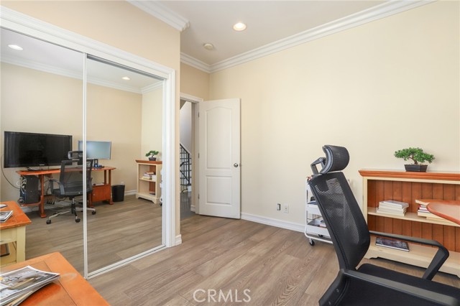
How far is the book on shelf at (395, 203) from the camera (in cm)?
232.6
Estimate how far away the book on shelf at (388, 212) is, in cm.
230.7
